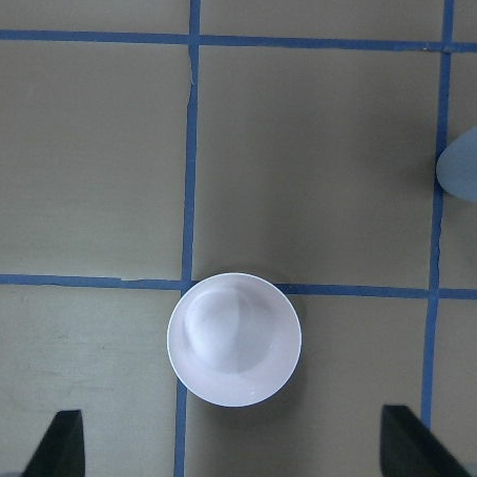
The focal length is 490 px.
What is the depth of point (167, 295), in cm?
47.6
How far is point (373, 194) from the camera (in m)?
0.47
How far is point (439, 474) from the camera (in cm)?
11.1
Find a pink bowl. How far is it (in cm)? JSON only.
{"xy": [234, 338], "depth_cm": 47.5}
